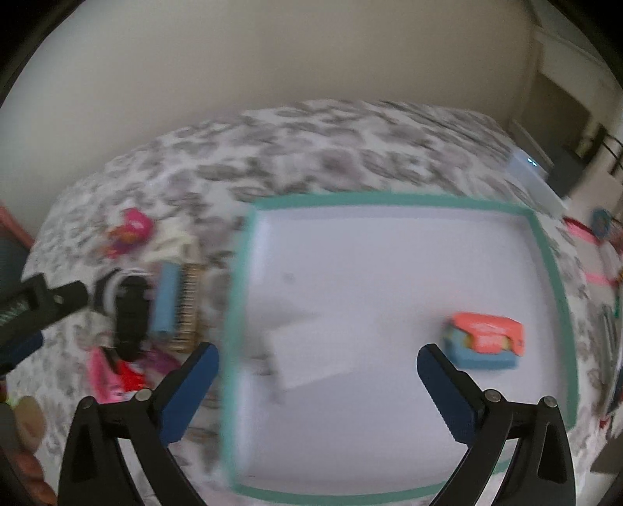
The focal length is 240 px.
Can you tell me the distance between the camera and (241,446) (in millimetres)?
137

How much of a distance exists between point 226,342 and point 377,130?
12.48 inches

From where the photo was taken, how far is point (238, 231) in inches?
8.87

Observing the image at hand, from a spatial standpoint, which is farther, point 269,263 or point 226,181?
point 226,181

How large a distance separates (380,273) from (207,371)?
14.7cm

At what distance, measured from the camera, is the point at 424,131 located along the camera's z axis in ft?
0.920

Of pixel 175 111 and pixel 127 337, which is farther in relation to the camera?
pixel 175 111

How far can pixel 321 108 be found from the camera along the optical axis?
325 millimetres

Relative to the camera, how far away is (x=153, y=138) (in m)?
0.393

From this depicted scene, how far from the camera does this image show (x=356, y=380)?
0.156m

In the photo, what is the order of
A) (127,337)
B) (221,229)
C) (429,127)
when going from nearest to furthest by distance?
(127,337), (221,229), (429,127)

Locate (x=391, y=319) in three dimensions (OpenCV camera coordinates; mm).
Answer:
(57, 34, 173)

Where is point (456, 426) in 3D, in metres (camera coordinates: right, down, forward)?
(0.051, 0.055, 0.062)

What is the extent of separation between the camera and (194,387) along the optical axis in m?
0.078

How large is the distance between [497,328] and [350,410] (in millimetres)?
123

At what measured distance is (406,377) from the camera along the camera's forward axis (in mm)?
153

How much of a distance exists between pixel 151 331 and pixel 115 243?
15.4 centimetres
